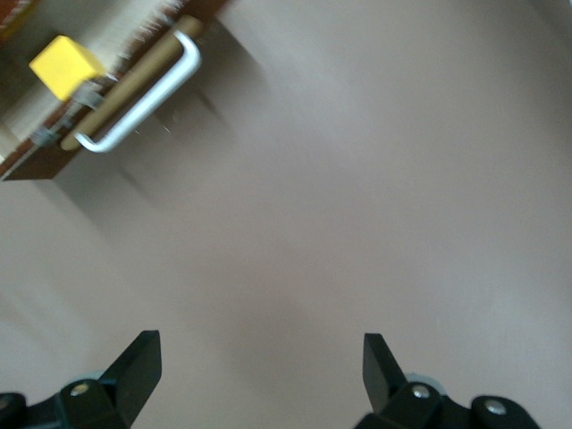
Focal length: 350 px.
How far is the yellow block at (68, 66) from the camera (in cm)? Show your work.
Physical size ≈ 5.9 cm
Endpoints: (47, 86), (87, 49)
Size in pixels = √((87 - 47)² + (86 - 49)²) = 54 px
Distance from the camera = focal length × physical size / size in pixels = 350 × 5.9 / 54 = 38.2 cm
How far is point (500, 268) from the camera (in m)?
0.530
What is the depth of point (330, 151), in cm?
52.4
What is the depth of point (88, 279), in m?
0.560
